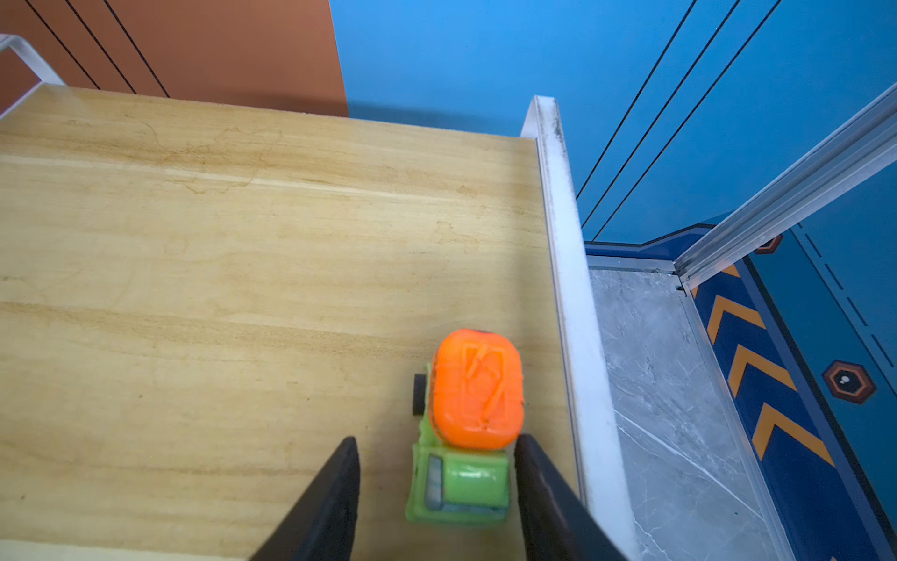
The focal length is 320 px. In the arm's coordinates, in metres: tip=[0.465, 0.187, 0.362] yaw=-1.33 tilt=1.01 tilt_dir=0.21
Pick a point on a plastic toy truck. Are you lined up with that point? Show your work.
Plastic toy truck: at (468, 392)
Going straight down, the gripper lands at: (433, 450)
Gap right in the image ≈ 0.009 m
Gap up in the image ≈ 0.012 m
Image right, in the arm's axes = (cos(yaw), sin(yaw)) = (cos(-1.33), sin(-1.33)) = (0.238, -0.971)
Image up, in the arm's axes = (-sin(yaw), cos(yaw)) = (0.971, 0.238)
Move = gap right × image right + gap up × image up = 0.009 × (0.238, -0.971) + 0.012 × (0.971, 0.238) = (0.014, -0.006) m
Goal = tip + move = (0.465, 0.187) + (0.014, -0.006) = (0.479, 0.181) m
Length of the move = √(0.014² + (-0.006)²) = 0.015 m
Lined up (within 0.02 m)? 0.015 < 0.02, so yes
